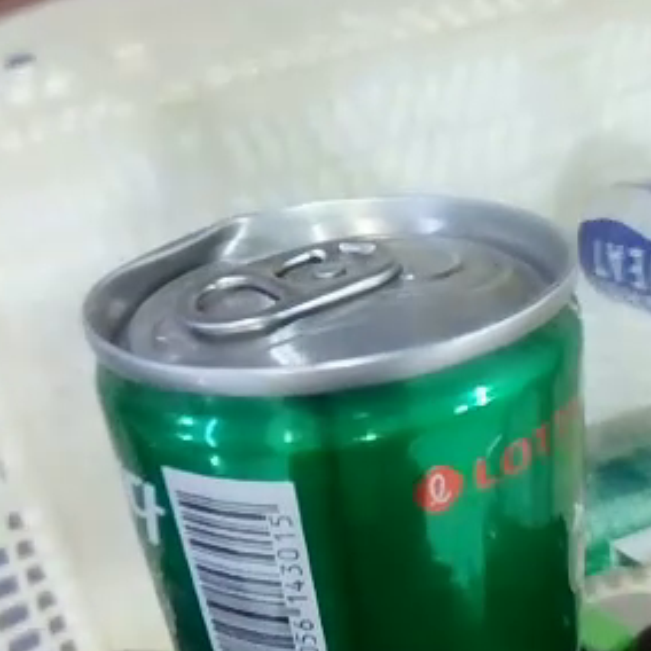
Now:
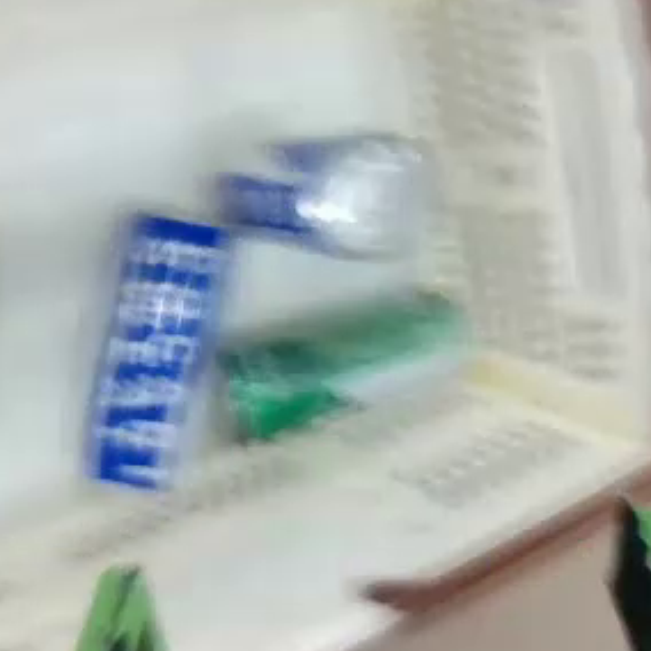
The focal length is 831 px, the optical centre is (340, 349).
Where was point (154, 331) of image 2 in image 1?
hidden
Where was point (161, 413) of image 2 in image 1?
hidden
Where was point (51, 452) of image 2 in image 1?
hidden
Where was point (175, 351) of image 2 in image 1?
hidden
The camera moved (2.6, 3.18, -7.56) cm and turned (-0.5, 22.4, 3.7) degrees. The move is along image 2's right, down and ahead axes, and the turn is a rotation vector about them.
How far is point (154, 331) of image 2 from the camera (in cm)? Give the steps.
In image 1: hidden, so can't triangulate
Estimated depth ≈ 38.5 cm
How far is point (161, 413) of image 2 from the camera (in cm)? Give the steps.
In image 1: hidden, so can't triangulate
Estimated depth ≈ 39.2 cm
